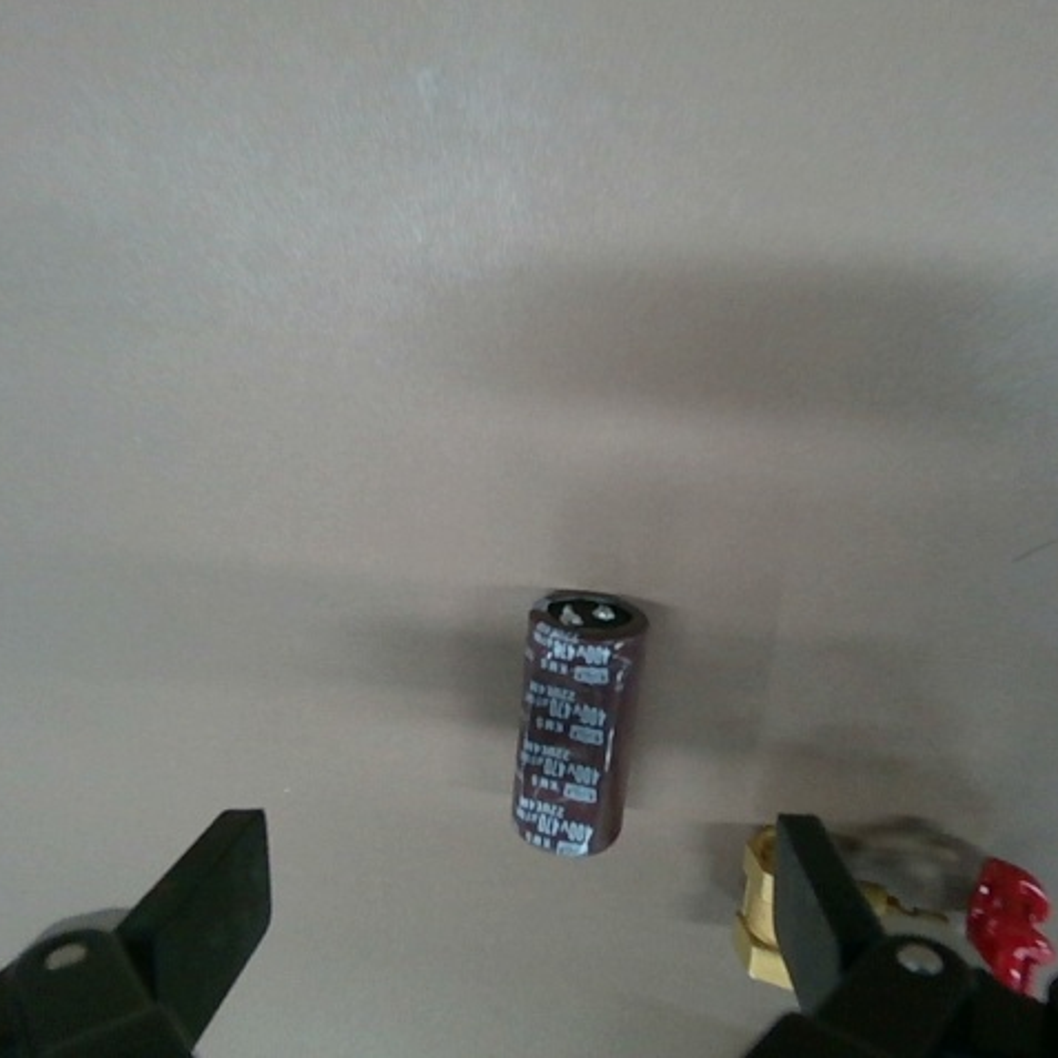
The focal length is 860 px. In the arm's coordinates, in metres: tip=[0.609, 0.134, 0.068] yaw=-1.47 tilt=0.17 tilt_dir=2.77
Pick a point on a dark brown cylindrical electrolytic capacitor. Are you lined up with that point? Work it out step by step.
Dark brown cylindrical electrolytic capacitor: pixel (584, 653)
Where the gripper would land: (549, 739)
Error right in the image ≈ 0.009 m
Error up in the image ≈ 0.023 m
Image right, in the arm's axes = (cos(yaw), sin(yaw)) = (cos(-1.47), sin(-1.47)) = (0.101, -0.995)
Image up, in the arm's axes = (-sin(yaw), cos(yaw)) = (0.995, 0.101)
Move = error right × image right + error up × image up = 0.009 × (0.101, -0.995) + 0.023 × (0.995, 0.101) = (0.024, -0.007) m
Goal = tip + move = (0.609, 0.134) + (0.024, -0.007) = (0.633, 0.127) m
Length of the move = √(0.024² + (-0.007)²) = 0.025 m
Lined up (within 0.02 m)? 0.025 ≥ 0.02, so no
